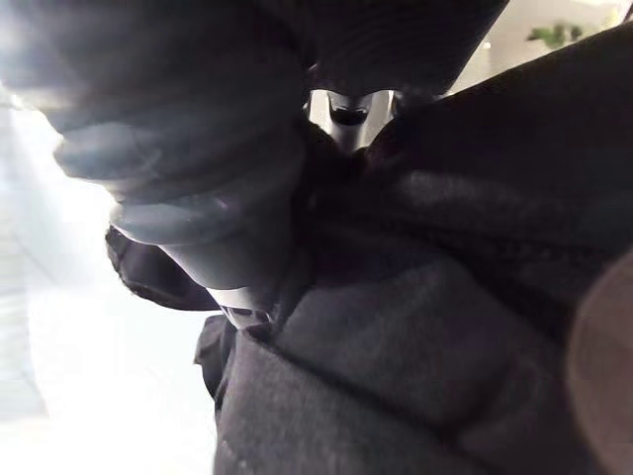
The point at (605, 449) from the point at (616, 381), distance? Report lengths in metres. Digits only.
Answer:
0.010
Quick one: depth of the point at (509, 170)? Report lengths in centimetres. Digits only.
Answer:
5.8
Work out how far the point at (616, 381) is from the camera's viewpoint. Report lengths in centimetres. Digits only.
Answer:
4.5
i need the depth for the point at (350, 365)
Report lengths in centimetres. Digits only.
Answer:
5.5
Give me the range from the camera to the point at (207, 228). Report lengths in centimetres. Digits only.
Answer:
4.8
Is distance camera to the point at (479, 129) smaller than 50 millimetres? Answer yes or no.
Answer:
No.
